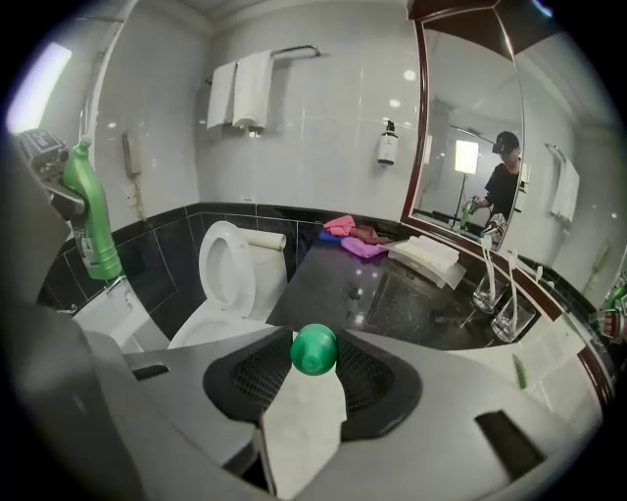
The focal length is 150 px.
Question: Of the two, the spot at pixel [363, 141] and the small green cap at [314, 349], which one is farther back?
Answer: The spot at pixel [363, 141].

